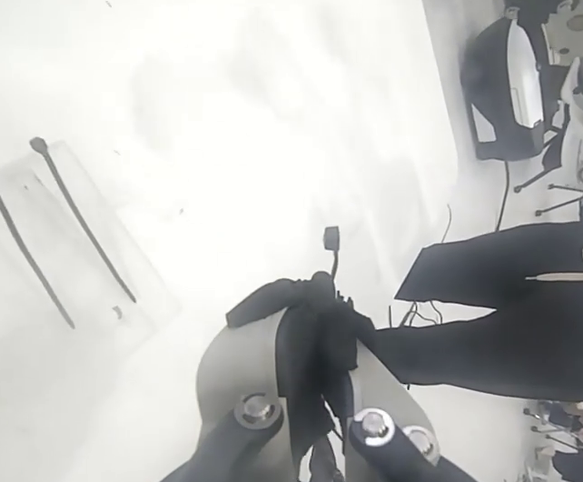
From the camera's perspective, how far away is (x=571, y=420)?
313.4 cm

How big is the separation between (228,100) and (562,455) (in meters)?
4.365

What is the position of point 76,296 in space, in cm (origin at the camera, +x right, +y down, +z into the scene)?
(-11.3, 3.3, 22.4)

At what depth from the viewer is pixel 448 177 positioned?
59.8 cm

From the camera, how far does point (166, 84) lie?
0.920 ft

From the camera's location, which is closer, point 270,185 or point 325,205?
point 270,185

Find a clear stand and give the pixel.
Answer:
(131, 274)

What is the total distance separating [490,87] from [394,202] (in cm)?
213.6

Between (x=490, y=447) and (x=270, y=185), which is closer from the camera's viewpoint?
(x=270, y=185)

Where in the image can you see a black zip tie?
[331,235]

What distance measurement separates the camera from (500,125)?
2.347 metres

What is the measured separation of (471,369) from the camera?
821 millimetres

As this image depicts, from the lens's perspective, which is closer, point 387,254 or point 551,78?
point 387,254

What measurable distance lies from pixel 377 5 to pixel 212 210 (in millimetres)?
315

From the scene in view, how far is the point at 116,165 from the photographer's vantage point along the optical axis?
0.251m

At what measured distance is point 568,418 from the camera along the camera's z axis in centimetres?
315.5

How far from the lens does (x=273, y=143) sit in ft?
1.130

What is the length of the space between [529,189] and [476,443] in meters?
2.081

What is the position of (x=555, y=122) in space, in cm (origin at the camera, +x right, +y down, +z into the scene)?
(175.5, -74.3, 273.4)
